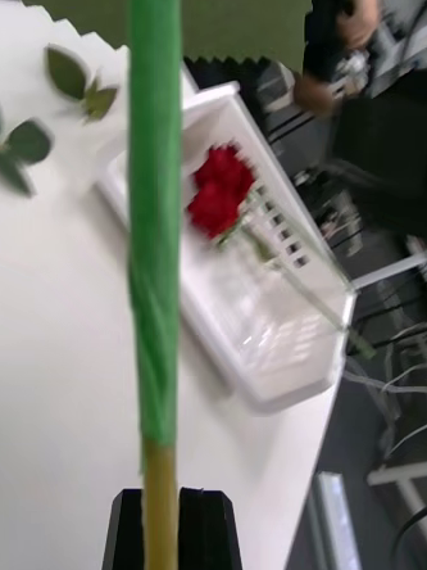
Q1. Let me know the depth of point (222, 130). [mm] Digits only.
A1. 731

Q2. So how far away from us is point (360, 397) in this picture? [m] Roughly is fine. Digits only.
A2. 3.01

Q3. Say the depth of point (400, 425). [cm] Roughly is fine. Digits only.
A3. 322

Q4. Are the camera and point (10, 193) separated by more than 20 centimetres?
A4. Yes

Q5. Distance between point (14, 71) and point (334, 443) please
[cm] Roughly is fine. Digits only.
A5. 236

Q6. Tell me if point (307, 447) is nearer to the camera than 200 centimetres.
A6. Yes

